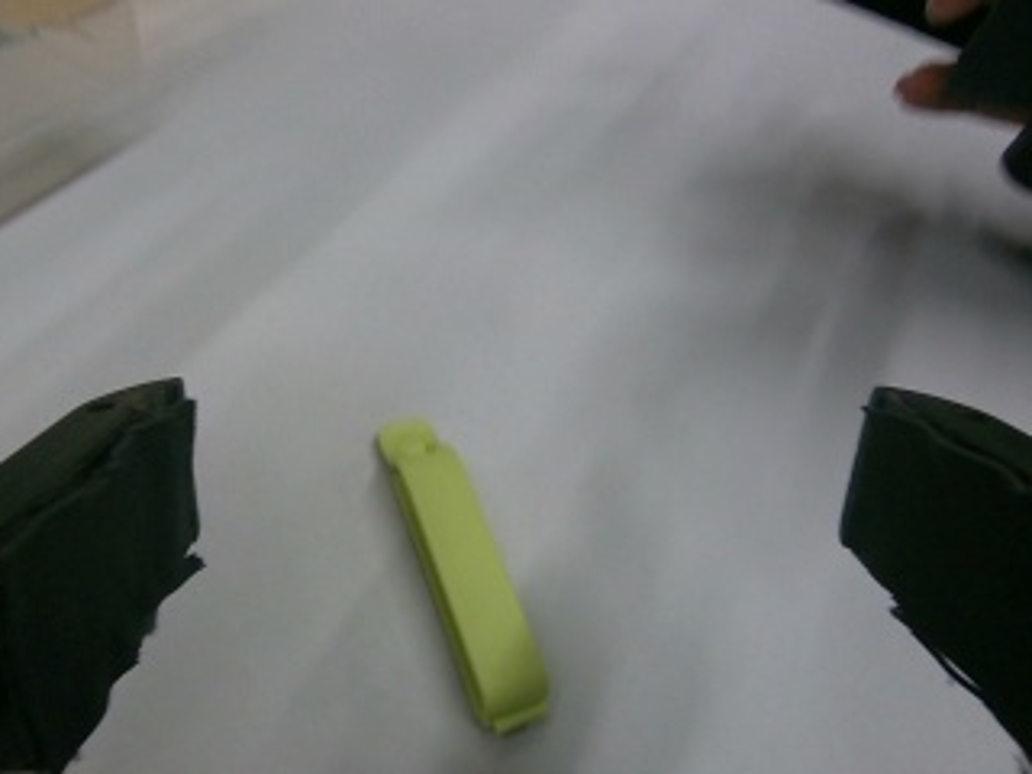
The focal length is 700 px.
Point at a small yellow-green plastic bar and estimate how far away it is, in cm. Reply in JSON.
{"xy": [466, 572], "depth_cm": 13.3}
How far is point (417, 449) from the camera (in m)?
0.153
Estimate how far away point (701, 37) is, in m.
0.300
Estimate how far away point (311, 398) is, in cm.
16.3
